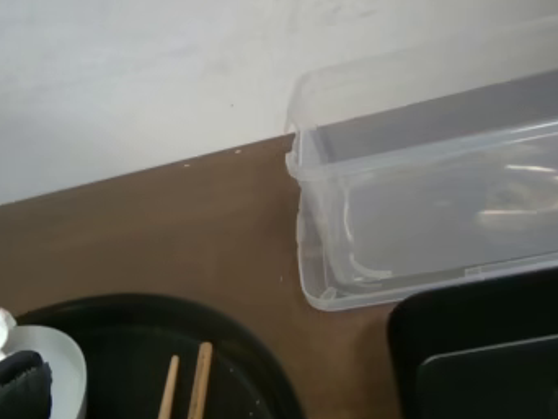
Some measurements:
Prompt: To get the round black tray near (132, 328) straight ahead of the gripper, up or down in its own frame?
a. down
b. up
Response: a.

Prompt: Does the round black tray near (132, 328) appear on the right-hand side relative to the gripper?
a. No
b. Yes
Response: a.

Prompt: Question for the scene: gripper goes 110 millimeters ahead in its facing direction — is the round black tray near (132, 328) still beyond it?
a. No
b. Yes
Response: b.

